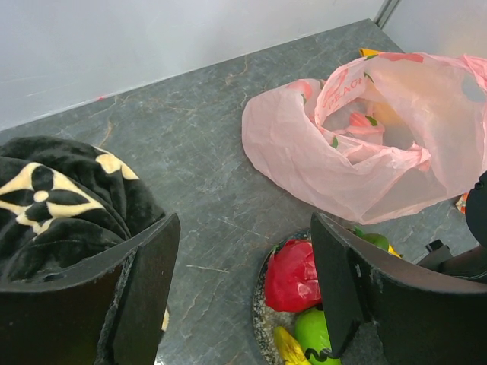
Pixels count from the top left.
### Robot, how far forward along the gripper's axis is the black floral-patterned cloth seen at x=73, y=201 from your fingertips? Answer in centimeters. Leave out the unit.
15.8

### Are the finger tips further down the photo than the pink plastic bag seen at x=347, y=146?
yes

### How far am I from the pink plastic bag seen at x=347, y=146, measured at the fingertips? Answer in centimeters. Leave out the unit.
27.3

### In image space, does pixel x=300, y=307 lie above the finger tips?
no

